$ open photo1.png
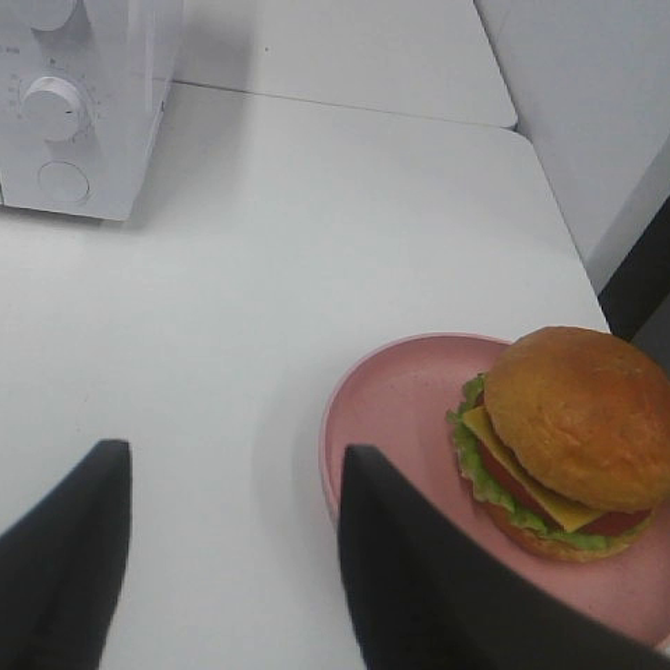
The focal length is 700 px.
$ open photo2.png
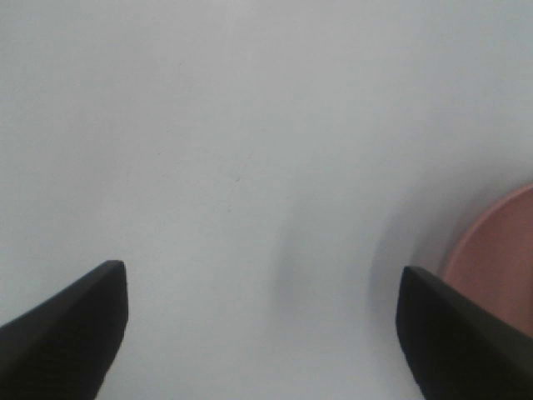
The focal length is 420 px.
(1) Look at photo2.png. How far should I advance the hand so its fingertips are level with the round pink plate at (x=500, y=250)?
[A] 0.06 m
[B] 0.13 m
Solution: [B] 0.13 m
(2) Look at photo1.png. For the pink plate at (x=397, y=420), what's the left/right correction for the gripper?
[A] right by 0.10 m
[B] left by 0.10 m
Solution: [A] right by 0.10 m
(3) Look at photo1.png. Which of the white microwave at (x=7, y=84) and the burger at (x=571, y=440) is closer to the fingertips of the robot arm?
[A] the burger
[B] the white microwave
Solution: [A] the burger
